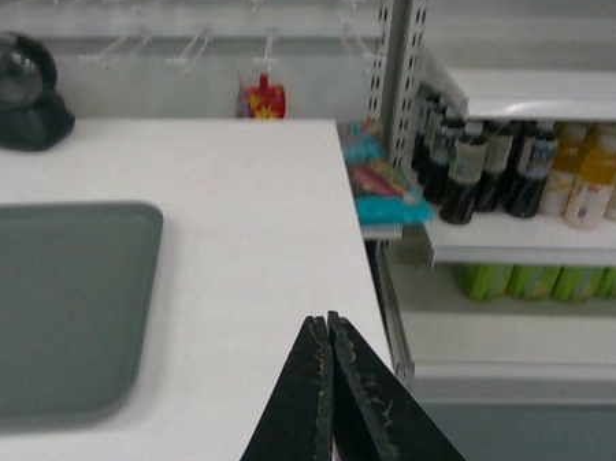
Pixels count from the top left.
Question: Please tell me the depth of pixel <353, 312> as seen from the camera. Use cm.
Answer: 46.3 centimeters.

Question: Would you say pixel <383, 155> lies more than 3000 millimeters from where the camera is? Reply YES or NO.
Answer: NO.

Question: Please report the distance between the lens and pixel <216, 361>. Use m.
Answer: 0.409 meters.

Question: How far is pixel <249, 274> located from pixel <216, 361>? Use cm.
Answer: 10.4 centimeters.

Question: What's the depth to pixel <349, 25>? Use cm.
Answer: 112.0 centimeters.

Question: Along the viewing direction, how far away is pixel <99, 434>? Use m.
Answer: 0.355 meters.

